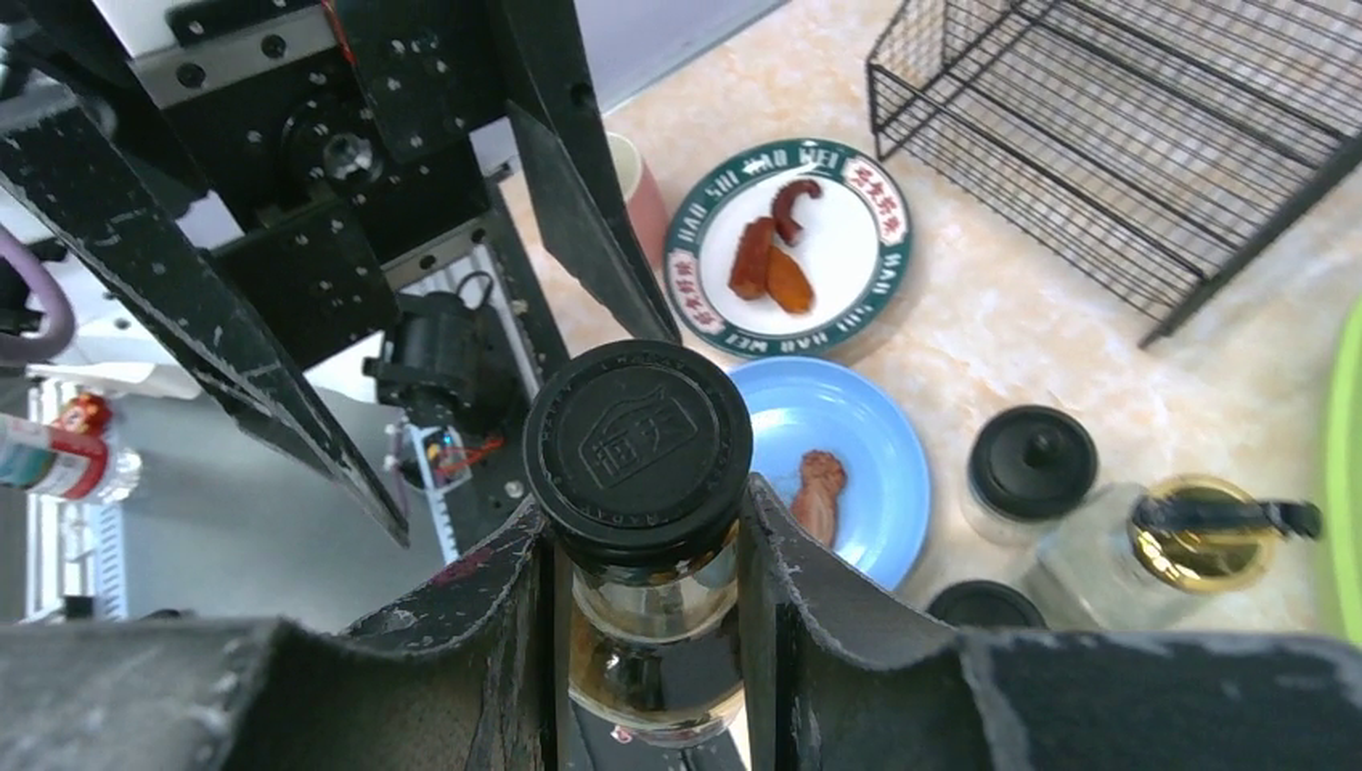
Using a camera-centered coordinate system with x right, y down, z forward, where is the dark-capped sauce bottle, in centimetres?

-0.6, 0.5, 9.3

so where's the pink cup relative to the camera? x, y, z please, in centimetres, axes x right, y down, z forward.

-3.2, -15.2, 53.2

